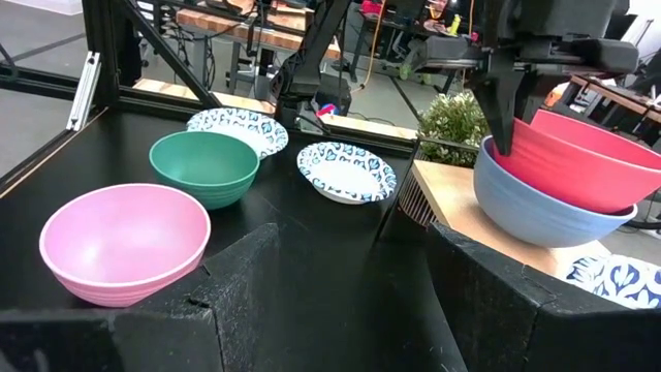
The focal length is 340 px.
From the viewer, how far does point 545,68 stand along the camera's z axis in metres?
0.283

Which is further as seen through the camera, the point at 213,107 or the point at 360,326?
the point at 213,107

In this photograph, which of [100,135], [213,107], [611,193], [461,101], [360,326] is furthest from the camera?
[213,107]

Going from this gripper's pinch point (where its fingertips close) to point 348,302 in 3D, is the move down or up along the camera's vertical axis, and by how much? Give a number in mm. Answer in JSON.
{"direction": "down", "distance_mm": 127}

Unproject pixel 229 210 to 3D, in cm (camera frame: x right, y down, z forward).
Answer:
(-15.4, 3.3, 53.3)

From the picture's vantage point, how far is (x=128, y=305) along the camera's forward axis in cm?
32.5

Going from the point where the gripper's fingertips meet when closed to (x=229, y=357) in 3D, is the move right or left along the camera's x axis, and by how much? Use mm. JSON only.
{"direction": "left", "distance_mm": 30}

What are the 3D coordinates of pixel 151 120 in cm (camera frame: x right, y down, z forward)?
(-37.8, -14.8, 72.2)

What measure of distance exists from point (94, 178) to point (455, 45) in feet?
1.784

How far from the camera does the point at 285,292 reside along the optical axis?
424 mm

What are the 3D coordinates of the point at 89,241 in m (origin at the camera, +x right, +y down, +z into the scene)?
(-0.269, 0.059, 0.379)

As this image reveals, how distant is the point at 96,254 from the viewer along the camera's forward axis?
1.254ft

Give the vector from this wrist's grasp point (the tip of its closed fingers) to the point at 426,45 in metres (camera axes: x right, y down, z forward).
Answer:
(0.070, -0.136, 0.167)

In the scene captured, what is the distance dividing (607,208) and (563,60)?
0.131 metres

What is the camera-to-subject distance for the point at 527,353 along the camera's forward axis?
0.064 m

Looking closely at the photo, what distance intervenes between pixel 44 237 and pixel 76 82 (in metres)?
0.591

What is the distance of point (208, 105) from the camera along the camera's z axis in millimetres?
773

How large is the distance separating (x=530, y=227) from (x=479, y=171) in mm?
75

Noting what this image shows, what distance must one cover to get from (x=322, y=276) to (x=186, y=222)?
19.0 cm

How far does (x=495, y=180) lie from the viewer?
326mm

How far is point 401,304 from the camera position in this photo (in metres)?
0.451

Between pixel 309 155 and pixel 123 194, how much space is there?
0.359 meters

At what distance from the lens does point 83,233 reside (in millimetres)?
371

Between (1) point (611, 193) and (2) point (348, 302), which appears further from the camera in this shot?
(2) point (348, 302)

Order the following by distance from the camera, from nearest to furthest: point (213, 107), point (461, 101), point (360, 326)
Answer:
point (360, 326)
point (461, 101)
point (213, 107)

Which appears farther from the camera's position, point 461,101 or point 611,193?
point 461,101

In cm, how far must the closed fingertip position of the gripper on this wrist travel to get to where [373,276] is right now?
39.2
